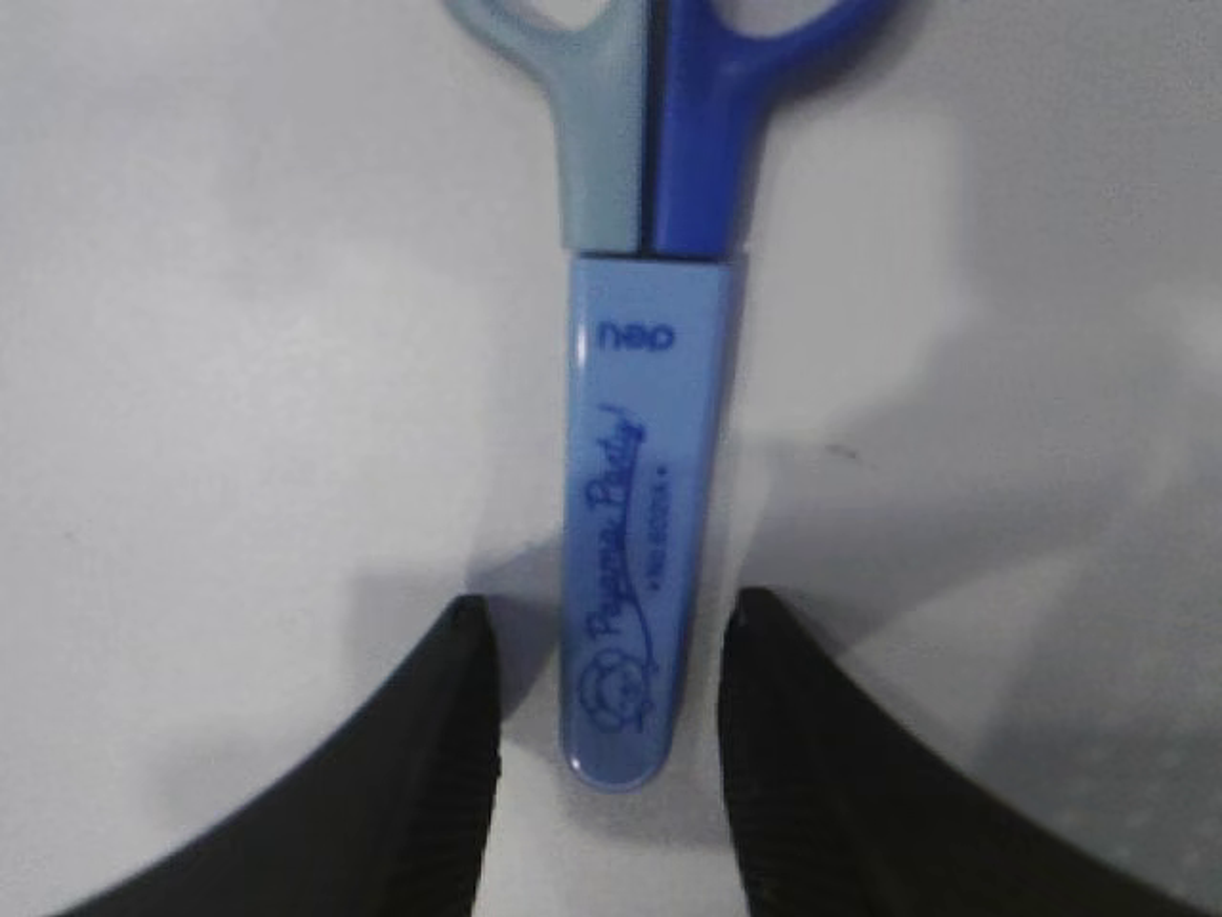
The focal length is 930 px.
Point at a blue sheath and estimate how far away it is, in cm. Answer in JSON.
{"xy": [652, 319], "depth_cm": 10.7}
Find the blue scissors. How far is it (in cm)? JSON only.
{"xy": [659, 94], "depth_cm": 10.3}
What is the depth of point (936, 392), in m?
0.112
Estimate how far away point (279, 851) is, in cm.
6.7
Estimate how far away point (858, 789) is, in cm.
7.5
